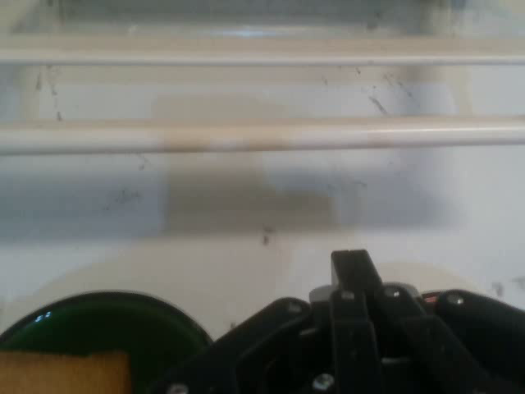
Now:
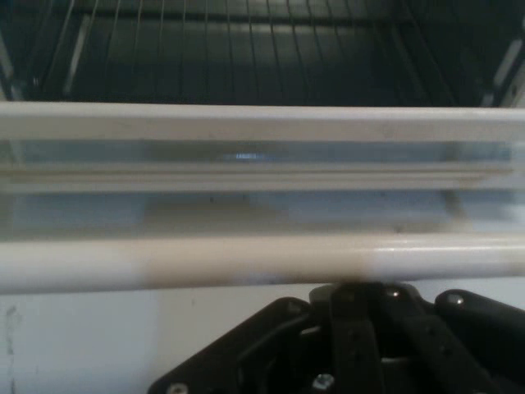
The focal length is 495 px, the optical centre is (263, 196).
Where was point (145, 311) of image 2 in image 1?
[159, 70]
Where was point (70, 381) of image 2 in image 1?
[103, 116]
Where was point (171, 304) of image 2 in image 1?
[180, 66]
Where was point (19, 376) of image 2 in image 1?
[63, 111]
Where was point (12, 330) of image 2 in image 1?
[53, 80]
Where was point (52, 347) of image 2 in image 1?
[86, 93]
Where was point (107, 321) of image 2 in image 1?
[129, 76]
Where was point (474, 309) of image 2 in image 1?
on the gripper
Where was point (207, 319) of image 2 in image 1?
[211, 78]
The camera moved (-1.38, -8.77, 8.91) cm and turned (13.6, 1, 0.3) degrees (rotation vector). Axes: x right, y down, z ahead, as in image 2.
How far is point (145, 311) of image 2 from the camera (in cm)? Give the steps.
Match in image 1: (159, 70)
Lens distortion: small
Without the rotation = (159, 70) rotated by (-13.6, -1, -0.3) degrees = (153, 190)
Shift in y = 190 - 311 = -121 px
Pixels from centre = 190 - 196 = -6 px
Depth = (focal length × move down - pixels from centre × move ahead) / shift = (495 × (-8.77) - (-6) × 8.91) / (-121) = (-4341.15 - (-53.46)) / (-121) = -4287.69 / (-121) = 35.4 cm
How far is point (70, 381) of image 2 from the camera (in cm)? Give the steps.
Match in image 1: (103, 116)
Lens distortion: small
Without the rotation = (103, 116) rotated by (-13.6, -1, -0.3) degrees = (95, 235)
Shift in y = 235 - 381 = -146 px
Pixels from centre = 235 - 196 = 39 px
Depth = (focal length × move down - pixels from centre × move ahead) / shift = (495 × (-8.77) - 39 × 8.91) / (-146) = (-4341.15 - 347.49) / (-146) = -4688.64 / (-146) = 32.1 cm
